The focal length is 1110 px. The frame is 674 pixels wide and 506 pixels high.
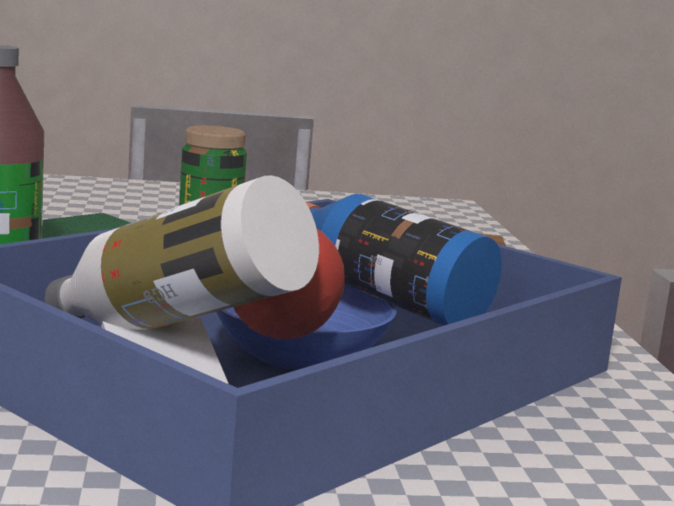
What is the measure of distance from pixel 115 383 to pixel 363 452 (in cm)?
14.6

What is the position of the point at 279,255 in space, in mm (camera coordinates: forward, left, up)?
(626, 33, -2)

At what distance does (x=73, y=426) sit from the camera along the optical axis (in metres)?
0.638

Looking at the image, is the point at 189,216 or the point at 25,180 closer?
the point at 189,216

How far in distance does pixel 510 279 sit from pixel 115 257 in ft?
1.168

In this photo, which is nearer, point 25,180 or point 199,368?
point 199,368

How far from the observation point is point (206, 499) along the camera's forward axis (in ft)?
1.859

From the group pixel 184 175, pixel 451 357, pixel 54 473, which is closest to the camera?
pixel 54 473

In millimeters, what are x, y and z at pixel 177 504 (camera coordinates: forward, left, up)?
(583, 84, -133)

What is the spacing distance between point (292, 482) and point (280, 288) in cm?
10.7

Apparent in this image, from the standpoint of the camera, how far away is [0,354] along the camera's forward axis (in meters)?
0.681

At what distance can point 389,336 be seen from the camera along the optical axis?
880mm

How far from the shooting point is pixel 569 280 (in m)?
0.858

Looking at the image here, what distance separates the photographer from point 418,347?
0.651 meters

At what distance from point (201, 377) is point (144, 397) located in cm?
4.7

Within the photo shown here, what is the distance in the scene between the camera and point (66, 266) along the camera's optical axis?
2.654ft

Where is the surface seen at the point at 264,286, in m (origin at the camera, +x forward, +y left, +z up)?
(0.619, 0.040, -0.019)

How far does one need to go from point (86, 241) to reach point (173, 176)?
5.803 ft

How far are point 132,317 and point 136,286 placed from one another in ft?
0.090

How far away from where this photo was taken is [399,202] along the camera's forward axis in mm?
1413

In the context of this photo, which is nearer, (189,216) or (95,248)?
(189,216)

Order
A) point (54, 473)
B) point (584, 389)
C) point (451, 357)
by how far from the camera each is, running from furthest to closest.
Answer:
point (584, 389), point (451, 357), point (54, 473)

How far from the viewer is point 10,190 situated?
81.8cm
